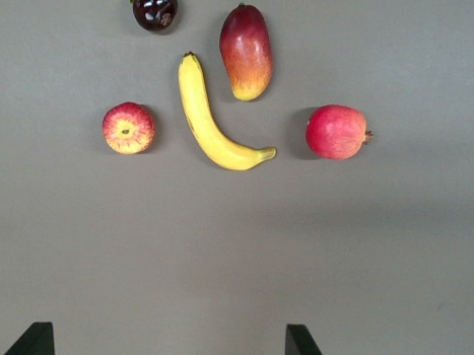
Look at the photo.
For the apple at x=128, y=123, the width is 0.07m.
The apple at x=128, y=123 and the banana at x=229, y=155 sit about 0.15m from each other.
